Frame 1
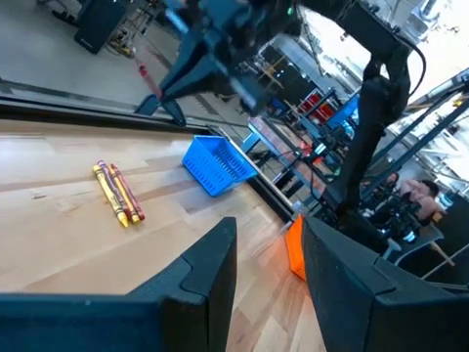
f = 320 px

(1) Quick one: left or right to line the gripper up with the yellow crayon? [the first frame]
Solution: left
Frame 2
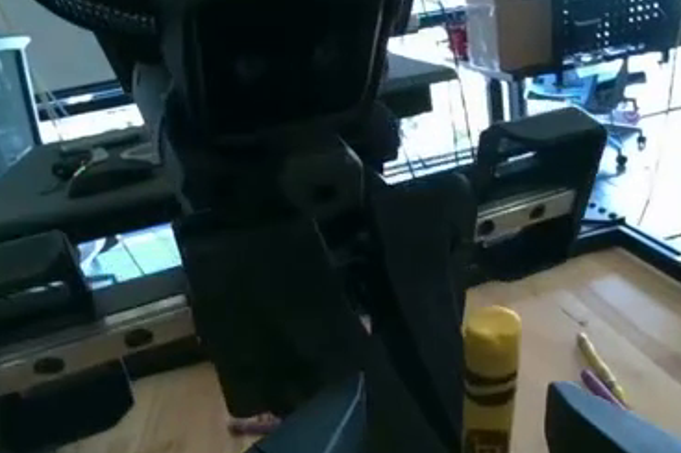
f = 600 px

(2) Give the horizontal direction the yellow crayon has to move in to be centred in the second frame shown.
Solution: left
